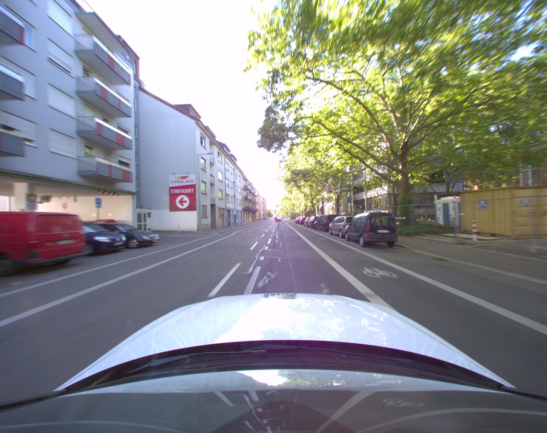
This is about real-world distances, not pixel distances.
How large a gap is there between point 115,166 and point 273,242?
14198 mm

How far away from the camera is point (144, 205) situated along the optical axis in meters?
22.8

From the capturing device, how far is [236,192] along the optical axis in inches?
1715

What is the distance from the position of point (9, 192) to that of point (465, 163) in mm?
40463

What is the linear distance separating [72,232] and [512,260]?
49.0ft

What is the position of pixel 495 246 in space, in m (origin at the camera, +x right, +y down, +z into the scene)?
(9.09, 1.29, 8.55)

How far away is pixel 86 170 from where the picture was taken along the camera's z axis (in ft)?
47.4

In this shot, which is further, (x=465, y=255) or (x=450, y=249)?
(x=450, y=249)

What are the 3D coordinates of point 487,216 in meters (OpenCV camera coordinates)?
(11.53, 0.06, 11.22)

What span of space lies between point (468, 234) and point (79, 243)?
18.4 m

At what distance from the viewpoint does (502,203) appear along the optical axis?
10.4m

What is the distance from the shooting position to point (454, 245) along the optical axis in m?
9.43

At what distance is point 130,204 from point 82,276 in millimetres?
16659

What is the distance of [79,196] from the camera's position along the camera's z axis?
1948 centimetres

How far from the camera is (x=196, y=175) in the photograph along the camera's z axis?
2277 centimetres

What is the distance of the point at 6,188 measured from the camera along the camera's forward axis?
1411cm

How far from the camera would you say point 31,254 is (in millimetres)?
6192

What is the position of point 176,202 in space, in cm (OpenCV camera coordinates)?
(-1117, -136, 2264)

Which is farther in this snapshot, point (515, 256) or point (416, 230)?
point (416, 230)

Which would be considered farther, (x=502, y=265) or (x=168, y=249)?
(x=168, y=249)

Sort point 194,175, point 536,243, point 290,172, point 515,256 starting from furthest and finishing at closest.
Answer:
point 290,172, point 194,175, point 536,243, point 515,256

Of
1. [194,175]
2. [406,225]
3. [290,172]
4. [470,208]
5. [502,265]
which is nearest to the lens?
[502,265]

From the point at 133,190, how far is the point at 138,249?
11.9 m
